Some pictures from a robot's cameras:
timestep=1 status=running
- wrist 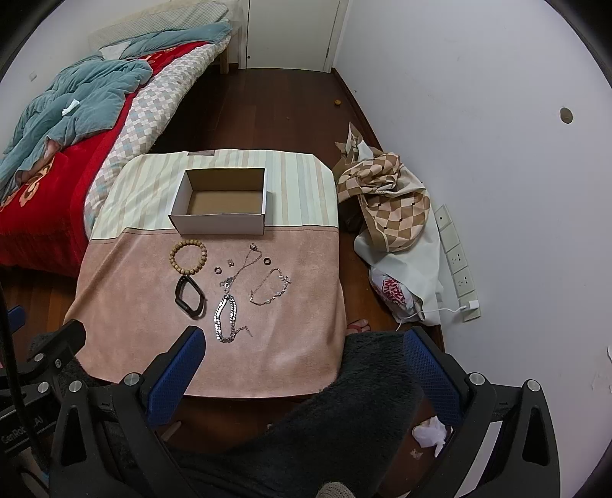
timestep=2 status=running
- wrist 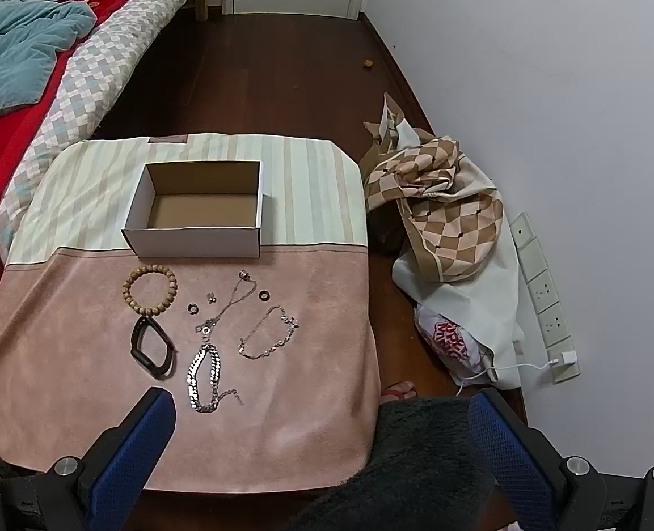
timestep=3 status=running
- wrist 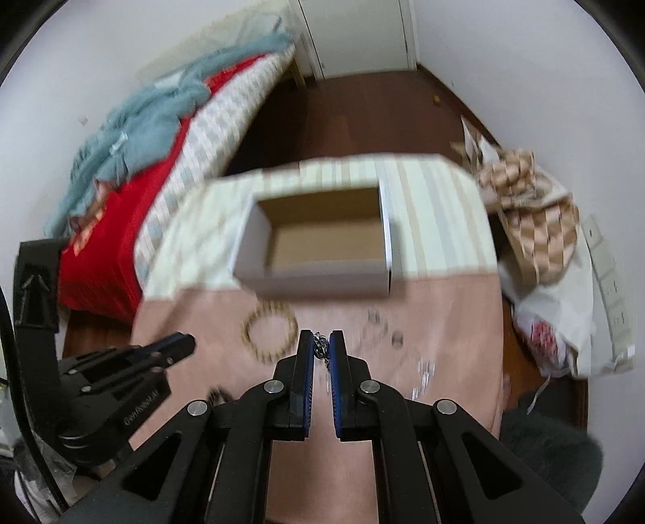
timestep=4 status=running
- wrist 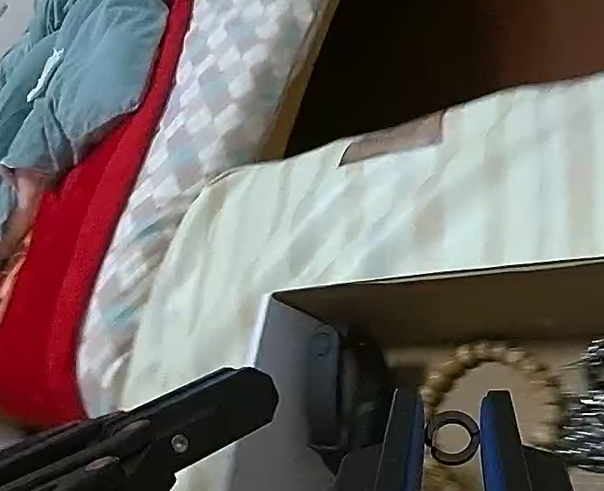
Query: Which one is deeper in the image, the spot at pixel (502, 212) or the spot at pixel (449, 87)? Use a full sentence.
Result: From the camera's viewpoint, the farther of the spot at pixel (449, 87) and the spot at pixel (502, 212) is the spot at pixel (449, 87).
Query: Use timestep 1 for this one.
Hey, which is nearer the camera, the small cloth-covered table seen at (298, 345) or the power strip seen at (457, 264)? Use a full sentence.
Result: For the small cloth-covered table seen at (298, 345) versus the power strip seen at (457, 264), closer to the camera is the small cloth-covered table.
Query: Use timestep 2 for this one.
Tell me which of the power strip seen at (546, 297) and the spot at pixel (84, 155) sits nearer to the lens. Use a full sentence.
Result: In the comparison between the power strip seen at (546, 297) and the spot at pixel (84, 155), the closer to the camera is the spot at pixel (84, 155).
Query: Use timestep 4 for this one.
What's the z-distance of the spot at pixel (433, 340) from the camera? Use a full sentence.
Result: Measured from the camera, the spot at pixel (433, 340) is 24.0 cm away.
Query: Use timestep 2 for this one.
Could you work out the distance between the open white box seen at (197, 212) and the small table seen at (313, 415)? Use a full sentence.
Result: The actual distance between the open white box seen at (197, 212) and the small table seen at (313, 415) is close to 32.9 cm.
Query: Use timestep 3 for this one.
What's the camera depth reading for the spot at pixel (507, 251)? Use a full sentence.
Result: Along the camera's viewing axis, the spot at pixel (507, 251) is 58.0 cm out.
